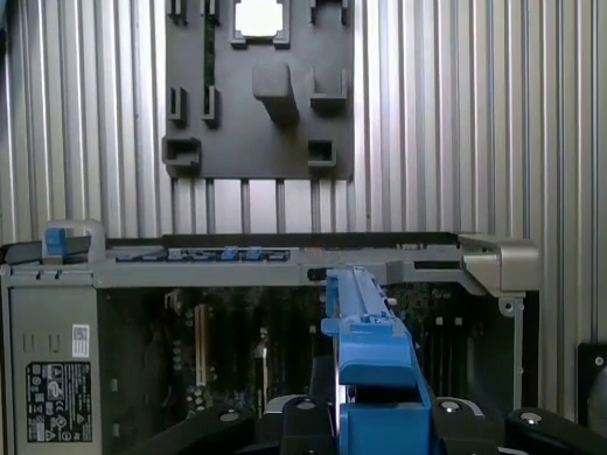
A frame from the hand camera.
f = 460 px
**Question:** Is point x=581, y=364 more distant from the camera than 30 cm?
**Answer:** Yes.

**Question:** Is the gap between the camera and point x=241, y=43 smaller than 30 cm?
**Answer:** No.

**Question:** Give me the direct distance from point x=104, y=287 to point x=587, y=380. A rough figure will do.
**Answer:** Around 52 cm, point to point.

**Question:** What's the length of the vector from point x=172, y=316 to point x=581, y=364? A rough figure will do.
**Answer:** Roughly 47 cm.

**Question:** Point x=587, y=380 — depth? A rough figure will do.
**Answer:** I'd say 51 cm.

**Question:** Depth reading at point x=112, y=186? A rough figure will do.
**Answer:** Roughly 52 cm.

